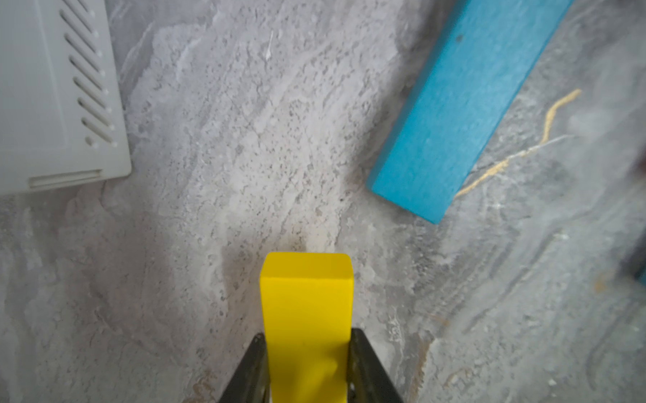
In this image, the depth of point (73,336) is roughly 126 mm.
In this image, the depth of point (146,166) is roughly 105 mm.
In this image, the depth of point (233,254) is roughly 114 mm.
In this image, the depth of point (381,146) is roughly 102 mm.
